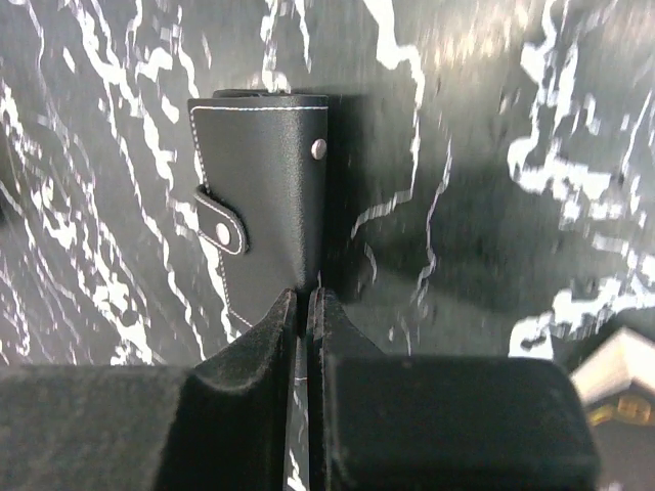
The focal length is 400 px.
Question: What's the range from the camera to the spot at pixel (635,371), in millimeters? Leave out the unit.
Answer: 133

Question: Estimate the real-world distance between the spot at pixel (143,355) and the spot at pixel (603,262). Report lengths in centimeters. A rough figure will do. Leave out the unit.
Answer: 28

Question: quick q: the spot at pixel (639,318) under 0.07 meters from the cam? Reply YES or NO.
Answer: NO

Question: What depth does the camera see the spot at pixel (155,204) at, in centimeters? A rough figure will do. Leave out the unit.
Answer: 22

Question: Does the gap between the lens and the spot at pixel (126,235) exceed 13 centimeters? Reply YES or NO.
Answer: YES

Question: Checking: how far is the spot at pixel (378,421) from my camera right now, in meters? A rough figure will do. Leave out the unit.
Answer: 0.03

